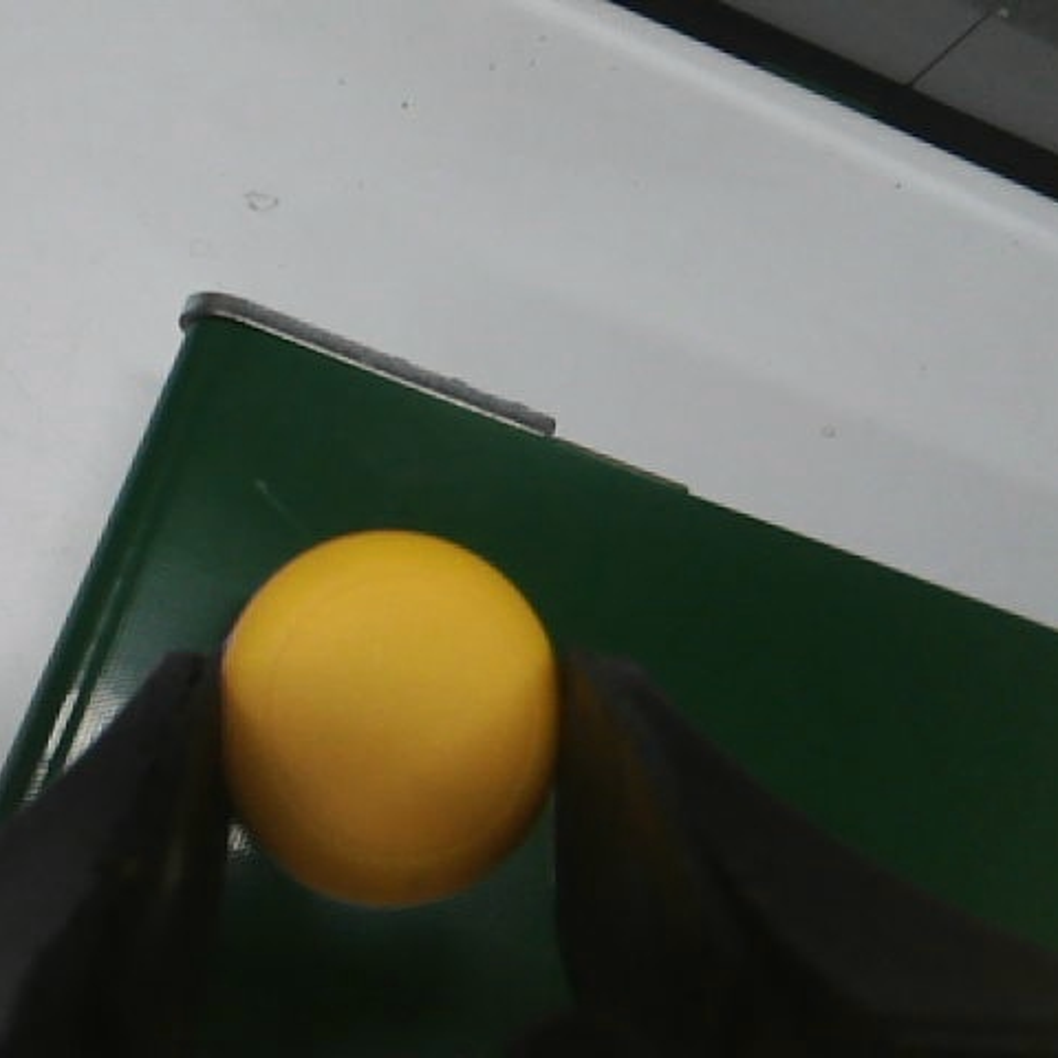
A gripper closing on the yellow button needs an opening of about 38 millimeters.
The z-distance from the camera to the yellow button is 105 millimeters.
